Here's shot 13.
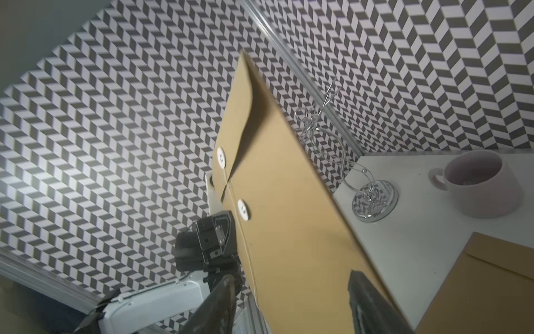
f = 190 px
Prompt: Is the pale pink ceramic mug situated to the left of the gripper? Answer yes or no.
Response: no

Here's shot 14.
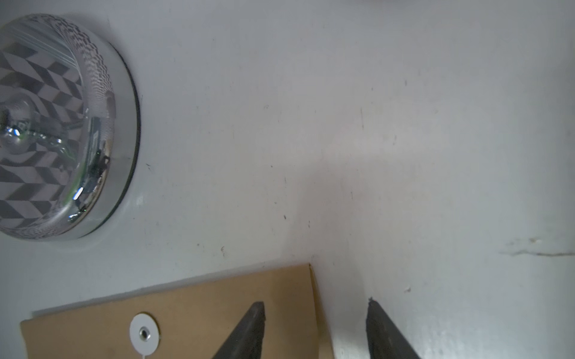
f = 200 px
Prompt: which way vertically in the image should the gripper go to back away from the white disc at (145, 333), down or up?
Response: up

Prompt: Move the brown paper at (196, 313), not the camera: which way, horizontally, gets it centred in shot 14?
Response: right

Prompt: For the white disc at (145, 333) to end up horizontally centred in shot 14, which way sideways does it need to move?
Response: right

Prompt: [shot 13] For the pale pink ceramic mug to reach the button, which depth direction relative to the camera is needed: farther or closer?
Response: closer

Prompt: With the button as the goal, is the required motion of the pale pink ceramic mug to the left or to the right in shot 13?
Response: left

